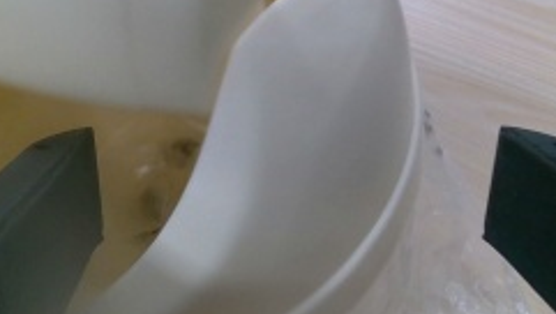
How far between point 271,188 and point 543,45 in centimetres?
27.7

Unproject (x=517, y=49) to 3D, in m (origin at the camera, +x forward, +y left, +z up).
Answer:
(0.296, -0.139, 0.063)

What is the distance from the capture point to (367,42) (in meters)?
0.085

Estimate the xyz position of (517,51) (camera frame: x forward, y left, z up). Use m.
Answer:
(0.294, -0.138, 0.061)

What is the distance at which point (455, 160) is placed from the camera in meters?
0.260

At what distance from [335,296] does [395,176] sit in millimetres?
26

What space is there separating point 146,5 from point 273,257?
0.143 feet

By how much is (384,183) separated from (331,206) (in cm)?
1.6

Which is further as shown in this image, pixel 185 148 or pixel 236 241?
pixel 185 148

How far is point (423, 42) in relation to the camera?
0.307 m

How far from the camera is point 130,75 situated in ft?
0.226

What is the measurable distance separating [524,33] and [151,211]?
0.238 m

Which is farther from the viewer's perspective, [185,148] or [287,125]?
[185,148]

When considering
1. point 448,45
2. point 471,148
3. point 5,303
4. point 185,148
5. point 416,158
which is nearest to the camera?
point 5,303

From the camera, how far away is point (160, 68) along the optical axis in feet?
0.223

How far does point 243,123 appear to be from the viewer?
0.072m

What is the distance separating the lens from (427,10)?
32.2 centimetres

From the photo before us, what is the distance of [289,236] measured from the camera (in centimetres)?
8.2

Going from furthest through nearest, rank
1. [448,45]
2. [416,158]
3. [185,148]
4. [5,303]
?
[448,45] > [185,148] > [416,158] > [5,303]

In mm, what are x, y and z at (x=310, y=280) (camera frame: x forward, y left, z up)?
(90, -5, -21)

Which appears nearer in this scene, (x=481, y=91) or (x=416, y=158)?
(x=416, y=158)

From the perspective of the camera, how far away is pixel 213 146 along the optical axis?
0.074 metres
